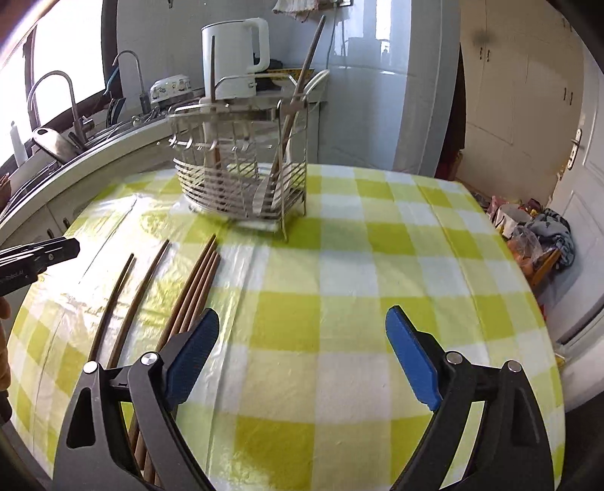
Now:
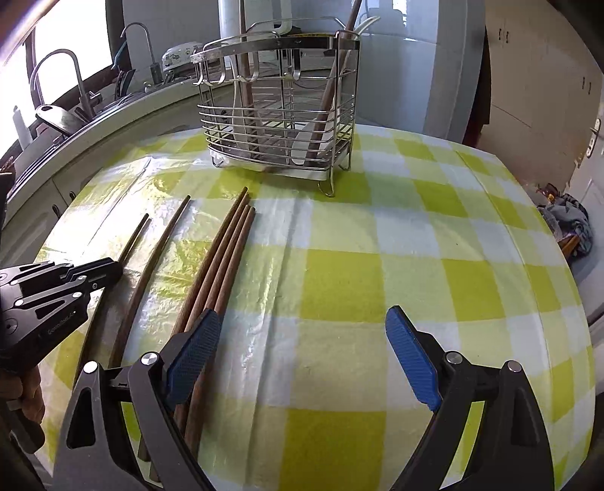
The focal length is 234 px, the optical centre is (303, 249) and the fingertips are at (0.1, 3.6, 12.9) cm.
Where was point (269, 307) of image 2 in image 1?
[226, 338]
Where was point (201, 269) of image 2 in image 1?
[176, 306]
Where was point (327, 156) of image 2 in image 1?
[278, 210]
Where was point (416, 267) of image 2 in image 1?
[353, 306]
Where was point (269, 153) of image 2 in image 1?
[231, 207]
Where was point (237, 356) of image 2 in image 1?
[201, 374]
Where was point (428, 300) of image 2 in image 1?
[362, 335]
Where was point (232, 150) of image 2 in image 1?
[203, 201]
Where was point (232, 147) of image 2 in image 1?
[202, 199]
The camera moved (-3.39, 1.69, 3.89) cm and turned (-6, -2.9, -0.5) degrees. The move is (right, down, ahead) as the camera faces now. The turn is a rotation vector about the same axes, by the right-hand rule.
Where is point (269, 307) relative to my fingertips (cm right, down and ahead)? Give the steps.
In image 1: (226, 338)
Lens distortion: too large to triangulate
Depth by eye ~ 15.2 cm
Right of the camera = (x - centre x) * depth / focal length = (269 - 303) * 15.2 / 234 = -2.2 cm
Down from the camera = (y - centre y) * depth / focal length = (307 - 249) * 15.2 / 234 = 3.8 cm
Offset = (right, down, depth) - fingertips = (-2.2, 3.8, 15.2) - (0.1, 3.6, 12.9) = (-2.3, 0.2, 2.3) cm
If I closed now, would that point be between the fingertips? no
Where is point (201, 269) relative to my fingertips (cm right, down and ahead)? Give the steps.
In image 1: (176, 306)
Lens distortion: too large to triangulate
Depth by eye ~ 16.7 cm
Right of the camera ~ -7.8 cm
Down from the camera ~ 1.6 cm
Offset = (right, down, depth) - fingertips = (-7.8, 1.6, 16.7) - (0.1, 3.6, 12.9) = (-7.9, -2.0, 3.8) cm
If I closed now, would that point be between the fingertips? no
